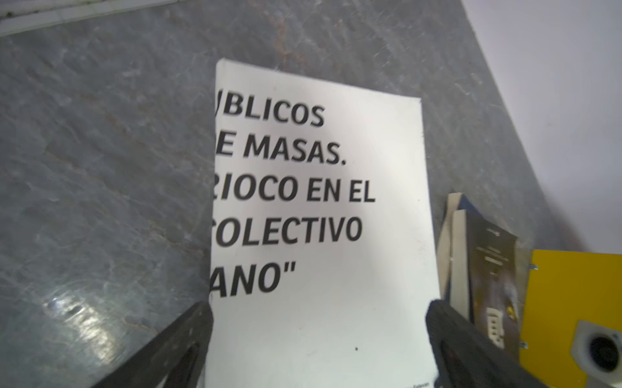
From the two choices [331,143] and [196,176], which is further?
[331,143]

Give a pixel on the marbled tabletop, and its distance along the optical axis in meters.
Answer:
[100,168], 0.133 meters

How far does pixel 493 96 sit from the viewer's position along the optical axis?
42.0 centimetres

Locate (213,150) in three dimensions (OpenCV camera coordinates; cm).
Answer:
(-7.6, -2.8, 16.5)

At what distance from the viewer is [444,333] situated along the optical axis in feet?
0.270

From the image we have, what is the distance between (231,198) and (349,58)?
196 mm

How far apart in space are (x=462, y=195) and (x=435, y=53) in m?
0.213

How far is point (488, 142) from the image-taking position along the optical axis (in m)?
0.383

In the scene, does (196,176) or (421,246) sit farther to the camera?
(421,246)

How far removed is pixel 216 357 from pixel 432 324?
14.1cm

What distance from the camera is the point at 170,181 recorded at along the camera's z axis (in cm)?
14.9

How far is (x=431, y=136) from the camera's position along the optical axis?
0.303 m

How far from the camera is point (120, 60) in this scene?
0.145m

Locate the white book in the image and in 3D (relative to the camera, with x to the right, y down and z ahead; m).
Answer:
(319, 201), at (0.005, 0.010, 0.199)

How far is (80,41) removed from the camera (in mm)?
137

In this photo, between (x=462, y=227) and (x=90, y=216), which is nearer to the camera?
(x=90, y=216)

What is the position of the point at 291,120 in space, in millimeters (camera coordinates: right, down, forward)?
(-21, -60, 198)

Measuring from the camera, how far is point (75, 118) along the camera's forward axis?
5.16 inches

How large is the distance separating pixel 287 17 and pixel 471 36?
39.4cm
